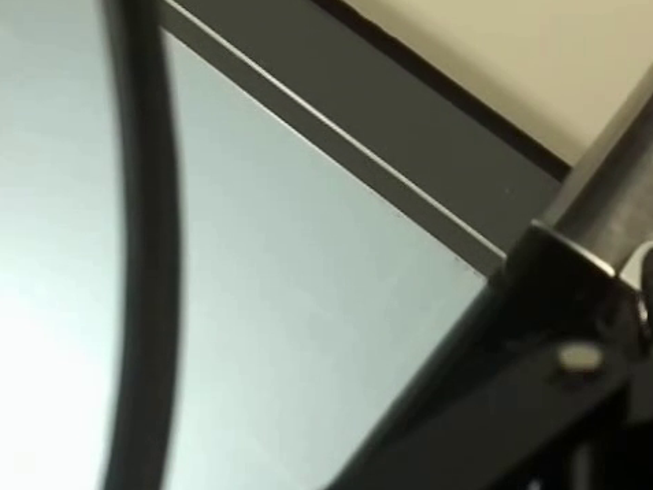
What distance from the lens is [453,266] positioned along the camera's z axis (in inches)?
22.48

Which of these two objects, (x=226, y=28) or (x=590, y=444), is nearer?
(x=590, y=444)

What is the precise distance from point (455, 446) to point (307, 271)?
1.644 feet

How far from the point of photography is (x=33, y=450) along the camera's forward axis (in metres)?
0.73

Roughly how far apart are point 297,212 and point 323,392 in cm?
10.5

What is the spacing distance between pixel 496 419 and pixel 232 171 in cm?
52.7

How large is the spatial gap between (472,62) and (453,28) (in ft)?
0.07

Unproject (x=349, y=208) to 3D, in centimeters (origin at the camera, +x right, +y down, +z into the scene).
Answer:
(1.4, -2.1, 59.4)

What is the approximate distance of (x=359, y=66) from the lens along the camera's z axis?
572 mm

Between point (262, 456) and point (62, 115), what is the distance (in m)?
0.28

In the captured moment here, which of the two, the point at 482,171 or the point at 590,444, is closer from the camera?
the point at 590,444

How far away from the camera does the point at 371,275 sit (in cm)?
59.0

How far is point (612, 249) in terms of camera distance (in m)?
0.18

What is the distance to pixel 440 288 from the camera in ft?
1.88

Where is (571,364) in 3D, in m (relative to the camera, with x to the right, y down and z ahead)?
(0.029, 0.014, 0.116)

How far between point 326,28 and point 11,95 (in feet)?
0.89

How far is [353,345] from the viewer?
1.944ft

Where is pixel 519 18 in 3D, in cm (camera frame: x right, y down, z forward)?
(10.3, -12.3, 53.2)

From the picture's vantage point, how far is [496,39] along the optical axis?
53.6 centimetres

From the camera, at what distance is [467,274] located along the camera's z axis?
1.864ft
